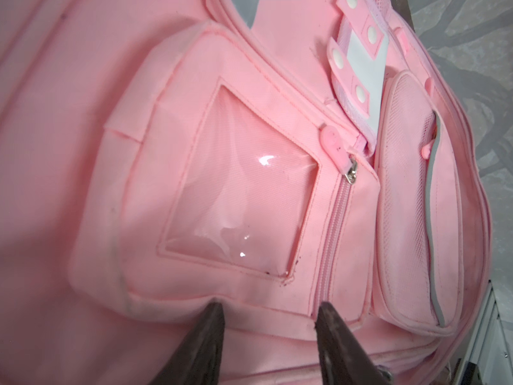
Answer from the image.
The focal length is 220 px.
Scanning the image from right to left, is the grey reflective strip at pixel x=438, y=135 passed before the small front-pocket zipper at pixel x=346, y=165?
yes
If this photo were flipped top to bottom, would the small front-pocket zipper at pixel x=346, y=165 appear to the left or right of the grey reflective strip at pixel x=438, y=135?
left
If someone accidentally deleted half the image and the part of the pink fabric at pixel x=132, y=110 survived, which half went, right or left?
right
